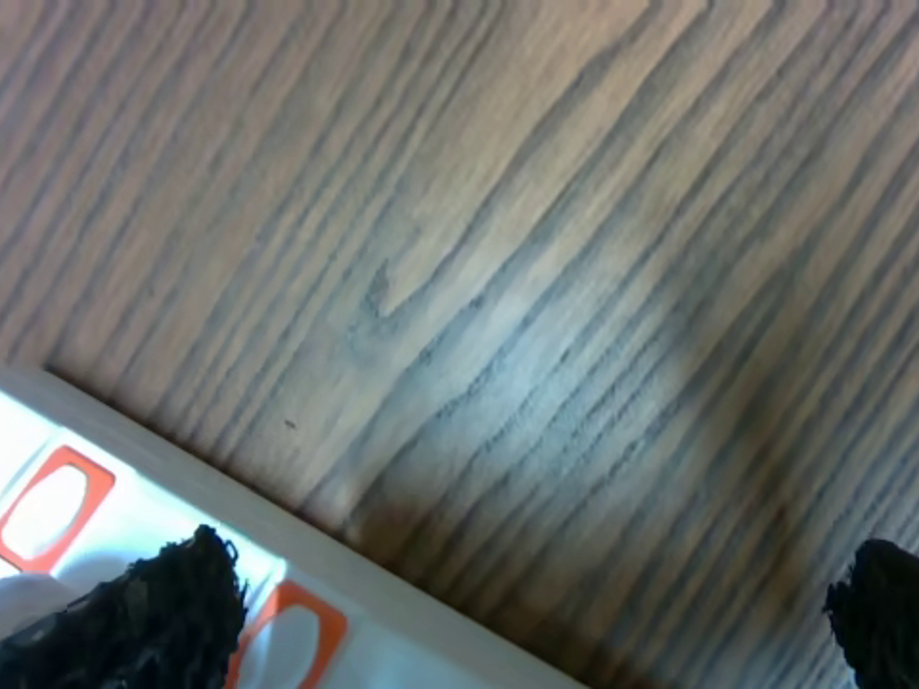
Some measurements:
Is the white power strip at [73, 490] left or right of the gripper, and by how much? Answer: Left: 9.1 centimetres
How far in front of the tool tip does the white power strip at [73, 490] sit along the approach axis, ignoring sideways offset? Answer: 2.2 centimetres
